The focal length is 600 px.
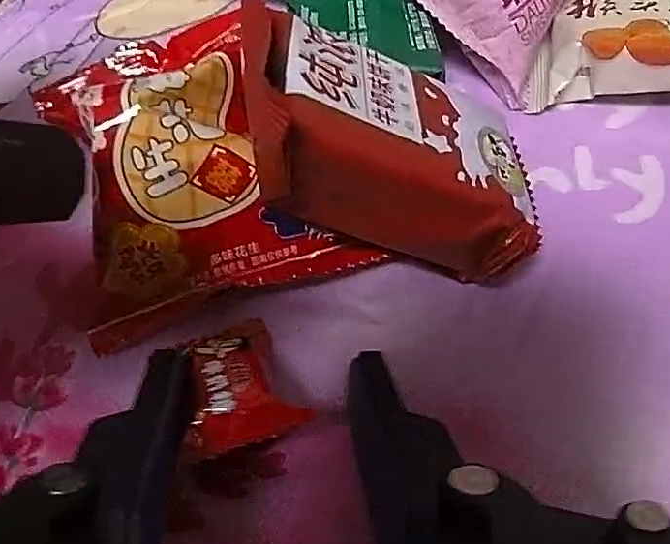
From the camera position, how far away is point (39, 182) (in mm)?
94

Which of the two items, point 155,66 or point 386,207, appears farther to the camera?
point 155,66

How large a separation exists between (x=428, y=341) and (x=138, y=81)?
89 mm

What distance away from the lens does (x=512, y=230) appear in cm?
12.5

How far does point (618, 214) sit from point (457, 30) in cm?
7.1

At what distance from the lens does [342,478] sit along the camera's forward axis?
117mm

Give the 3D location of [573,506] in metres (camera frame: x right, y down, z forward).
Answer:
(0.049, 0.048, 0.107)

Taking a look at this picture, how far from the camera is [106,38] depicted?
0.215 meters

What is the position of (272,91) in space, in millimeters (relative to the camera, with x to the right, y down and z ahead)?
(-11, -33, 105)

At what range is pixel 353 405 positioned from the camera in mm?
113

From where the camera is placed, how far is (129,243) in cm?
13.0

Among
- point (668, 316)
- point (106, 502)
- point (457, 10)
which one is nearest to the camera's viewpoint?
point (106, 502)

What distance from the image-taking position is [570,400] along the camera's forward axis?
4.73 inches

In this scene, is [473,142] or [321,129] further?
[473,142]

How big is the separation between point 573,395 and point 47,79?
0.212 metres

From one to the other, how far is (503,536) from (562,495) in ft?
0.154

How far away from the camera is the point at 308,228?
13.7 cm

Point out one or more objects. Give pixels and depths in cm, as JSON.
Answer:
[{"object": "small red candy", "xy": [235, 396], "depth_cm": 11.8}, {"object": "dark red bar pack", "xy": [395, 166], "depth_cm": 11.4}, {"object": "red peanut bag", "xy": [173, 157], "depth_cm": 12.5}, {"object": "pink-flowered cloth", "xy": [589, 399], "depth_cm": 12.0}]
